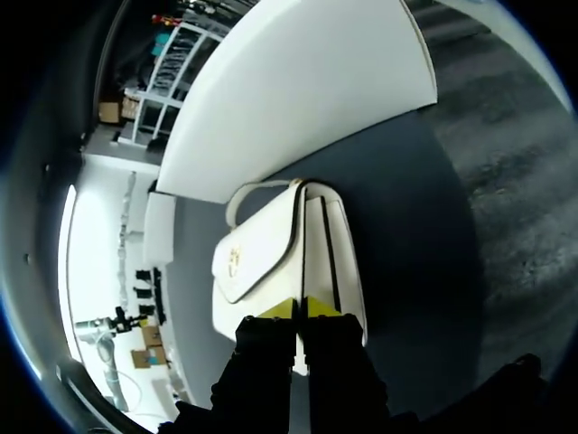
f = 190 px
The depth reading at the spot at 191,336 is 509 mm.
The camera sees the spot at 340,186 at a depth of 191 mm.
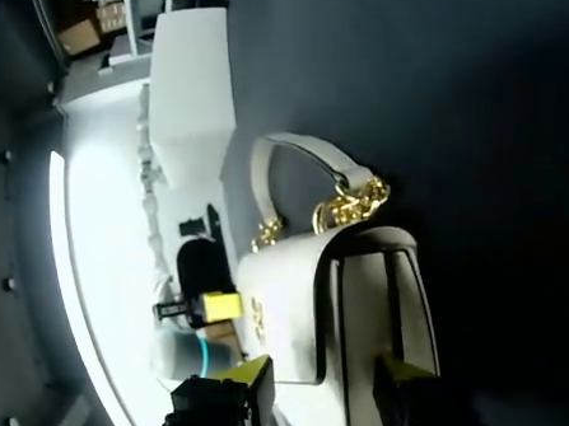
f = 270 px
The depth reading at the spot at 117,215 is 2385 mm.
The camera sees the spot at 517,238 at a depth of 59 mm.
